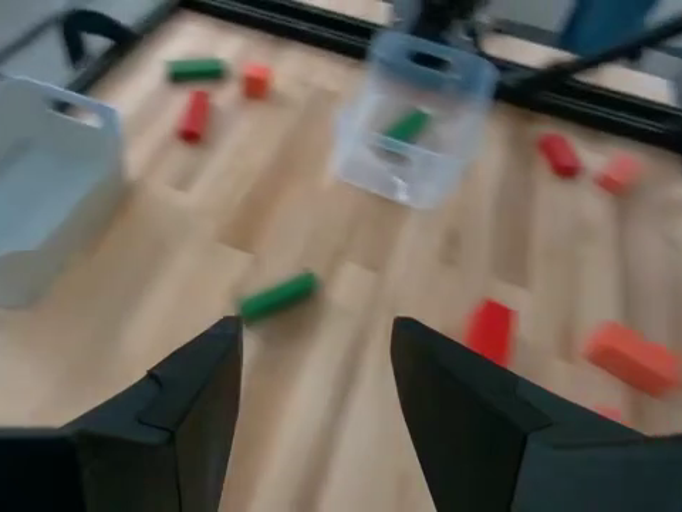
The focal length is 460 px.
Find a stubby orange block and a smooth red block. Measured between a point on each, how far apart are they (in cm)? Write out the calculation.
Stubby orange block: pixel (628, 356), depth ≈ 38.0 cm
Smooth red block: pixel (556, 148), depth ≈ 55.4 cm
Difference in the image plane ≈ 22.0 cm
Depth difference = 55.4 - 38.0 = 17.4 cm
Straight-line distance = √(difference in the image plane² + depth difference²) = √(22.0² + 17.4²) = 28.0 cm
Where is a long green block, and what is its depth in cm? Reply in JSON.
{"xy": [294, 290], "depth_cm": 39.2}
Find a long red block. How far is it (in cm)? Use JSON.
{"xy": [489, 332], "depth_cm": 38.0}
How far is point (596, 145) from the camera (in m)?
0.581
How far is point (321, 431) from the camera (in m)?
0.349
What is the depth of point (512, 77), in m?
0.608
